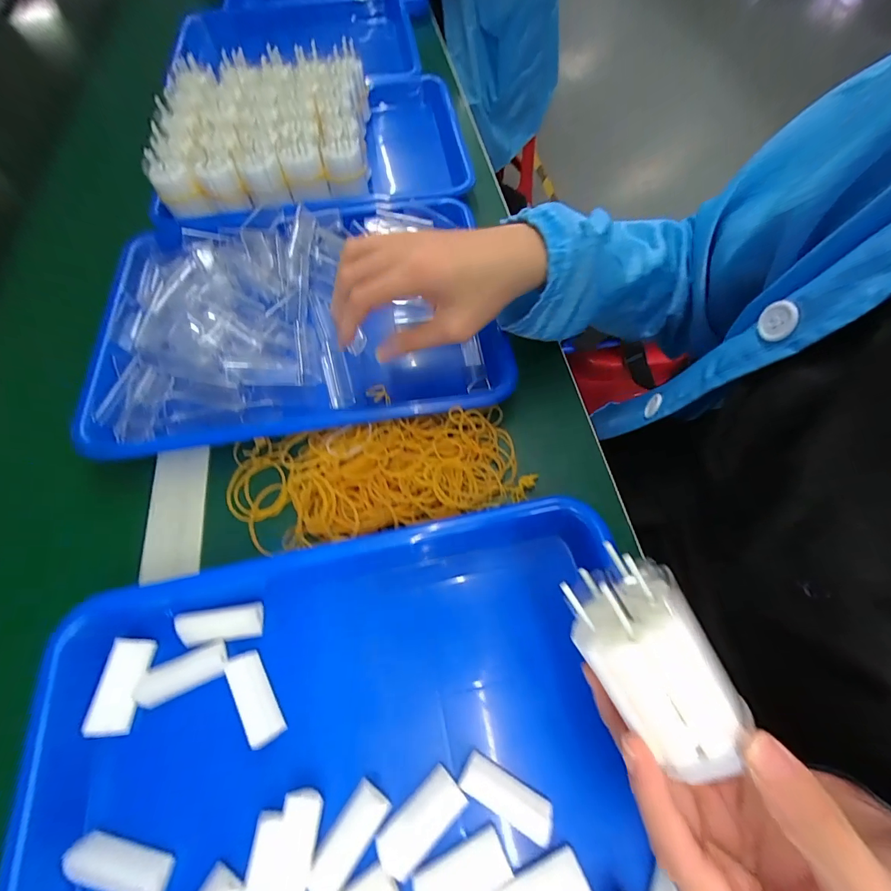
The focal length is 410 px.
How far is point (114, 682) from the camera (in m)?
0.23
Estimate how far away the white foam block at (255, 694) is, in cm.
23.1
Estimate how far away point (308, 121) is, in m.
0.41
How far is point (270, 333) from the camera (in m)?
0.34
